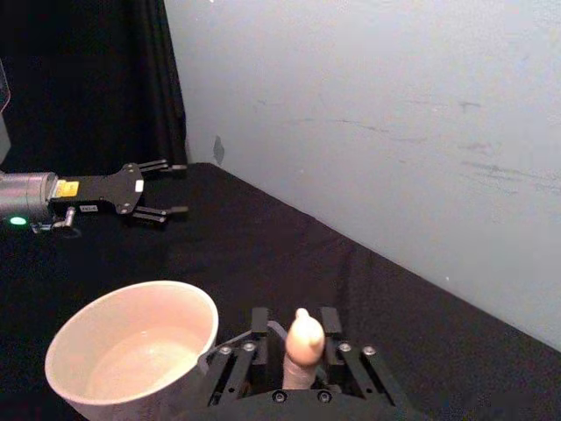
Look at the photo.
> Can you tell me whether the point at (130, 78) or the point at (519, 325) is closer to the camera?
The point at (519, 325)
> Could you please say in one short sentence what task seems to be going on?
A robot gripper seems to be handling a utensil-like object next to a bowl.
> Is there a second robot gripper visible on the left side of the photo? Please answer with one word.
Yes
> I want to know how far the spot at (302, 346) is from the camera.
14.1 cm
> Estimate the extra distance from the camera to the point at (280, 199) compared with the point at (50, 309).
28.6 cm
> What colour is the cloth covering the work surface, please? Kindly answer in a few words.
Black
